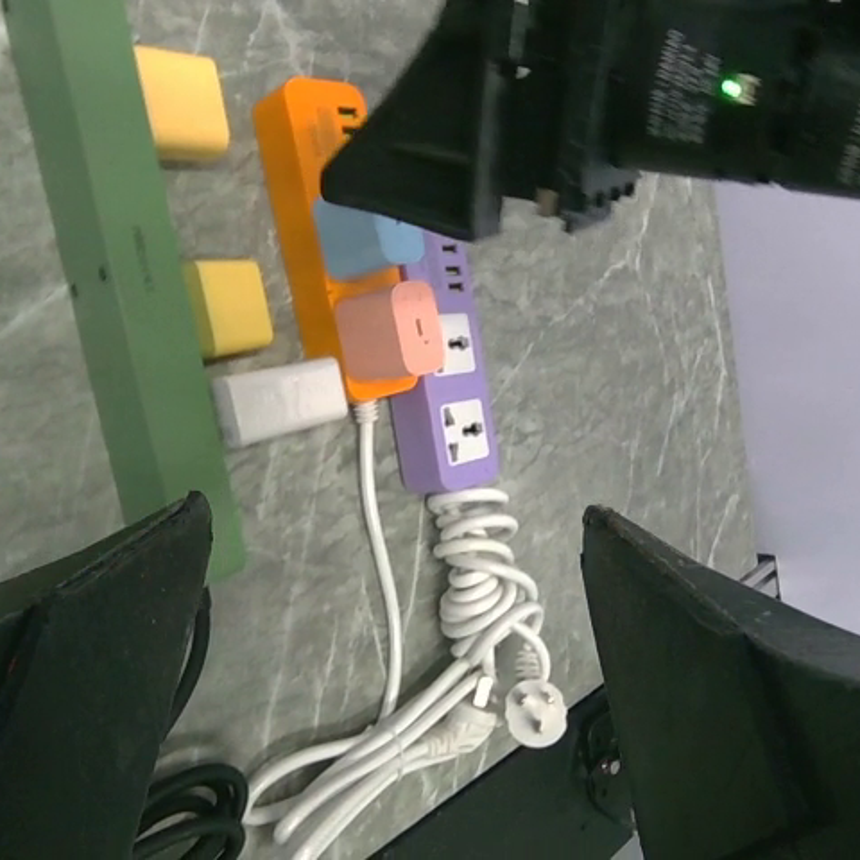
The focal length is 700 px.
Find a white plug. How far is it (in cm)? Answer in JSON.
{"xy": [534, 706], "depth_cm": 37.7}
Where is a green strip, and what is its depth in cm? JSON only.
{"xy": [72, 49], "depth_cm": 24.6}
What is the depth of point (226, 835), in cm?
28.6
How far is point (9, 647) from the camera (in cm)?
7.9
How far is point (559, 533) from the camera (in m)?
0.508
